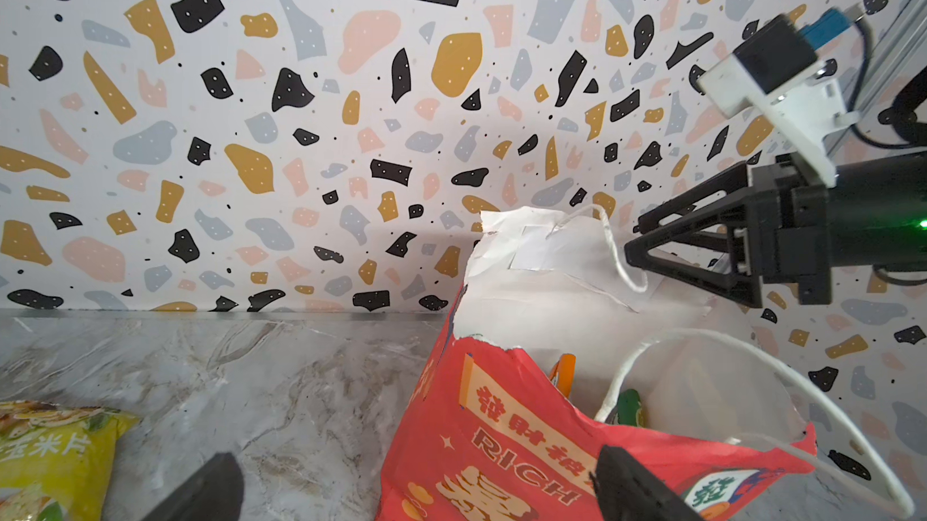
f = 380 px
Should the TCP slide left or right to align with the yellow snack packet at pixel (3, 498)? My answer: left.
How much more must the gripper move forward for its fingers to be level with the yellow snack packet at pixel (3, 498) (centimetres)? Roughly 9.7 centimetres ahead of the tips.
